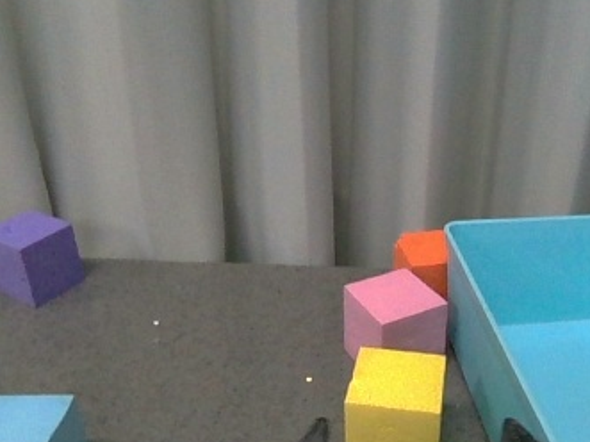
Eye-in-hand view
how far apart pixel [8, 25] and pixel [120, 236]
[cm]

21.5cm.

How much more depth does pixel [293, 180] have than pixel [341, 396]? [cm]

14.4cm.

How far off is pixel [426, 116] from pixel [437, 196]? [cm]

8.3cm.

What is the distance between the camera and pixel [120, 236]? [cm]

72.8cm.

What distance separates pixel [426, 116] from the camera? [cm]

63.5cm.

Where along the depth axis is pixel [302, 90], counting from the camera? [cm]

62.2cm.

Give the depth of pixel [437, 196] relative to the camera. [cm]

67.6cm.

